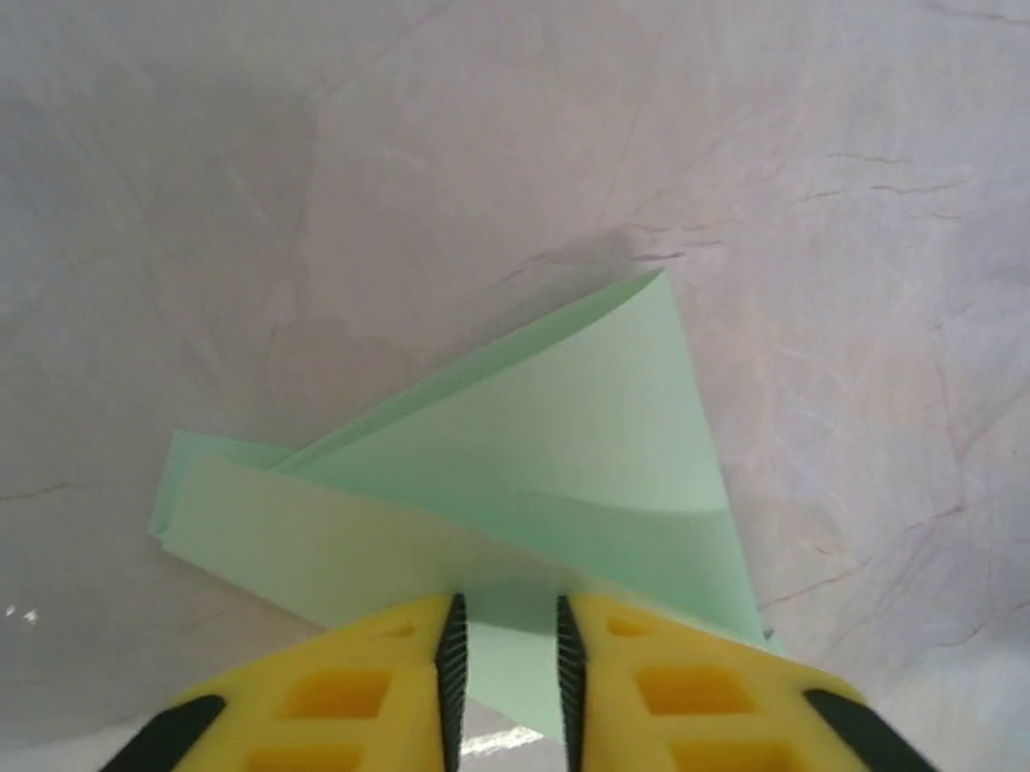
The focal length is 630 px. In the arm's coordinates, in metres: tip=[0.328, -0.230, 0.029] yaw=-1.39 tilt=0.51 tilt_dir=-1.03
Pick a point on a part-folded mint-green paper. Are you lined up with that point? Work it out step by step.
Part-folded mint-green paper: pixel (549, 467)
Where the gripper would land: (484, 595)
Error right in the picture ≈ 0.012 m
Error up in the picture ≈ 0.019 m
Picture right, in the arm's axes = (cos(yaw), sin(yaw)) = (cos(-1.39), sin(-1.39)) = (0.180, -0.984)
Picture up, in the arm's axes = (-sin(yaw), cos(yaw)) = (0.984, 0.180)
Move = error right * picture right + error up * picture up = 0.012 * (0.180, -0.984) + 0.019 * (0.984, 0.180) = (0.021, -0.008) m
Target = tip + move = (0.328, -0.230) + (0.021, -0.008) = (0.349, -0.238) m
Distance to move = sqrt(0.021^2 + (-0.008)^2) = 0.022 m
Lined up (within 0.02 m)? 0.022 >= 0.02, so no
